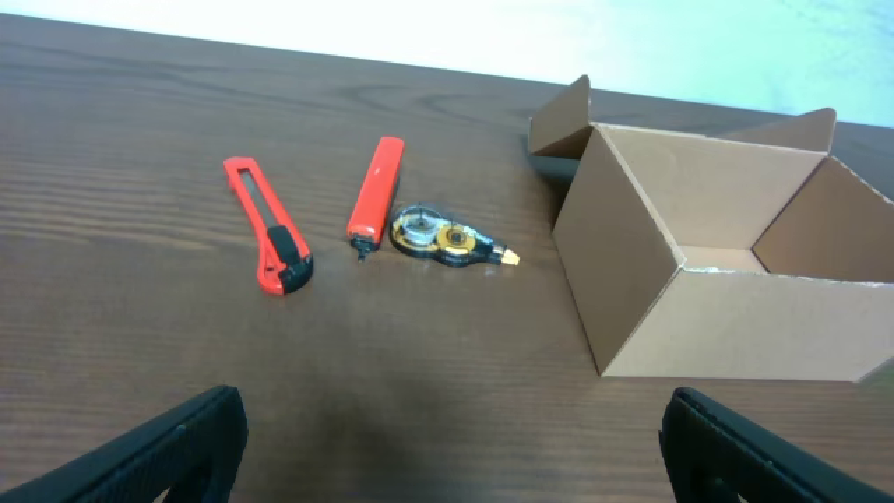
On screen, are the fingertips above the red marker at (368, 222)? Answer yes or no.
No

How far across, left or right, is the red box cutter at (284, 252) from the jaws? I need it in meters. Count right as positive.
-0.107

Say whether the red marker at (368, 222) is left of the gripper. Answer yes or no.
Yes

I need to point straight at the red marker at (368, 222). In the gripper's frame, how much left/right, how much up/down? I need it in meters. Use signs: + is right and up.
[-0.055, -0.042]

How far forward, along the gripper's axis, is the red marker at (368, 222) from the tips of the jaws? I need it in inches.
8.2

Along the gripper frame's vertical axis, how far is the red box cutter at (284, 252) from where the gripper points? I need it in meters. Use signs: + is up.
-0.056

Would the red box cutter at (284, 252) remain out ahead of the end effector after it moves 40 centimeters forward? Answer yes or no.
No

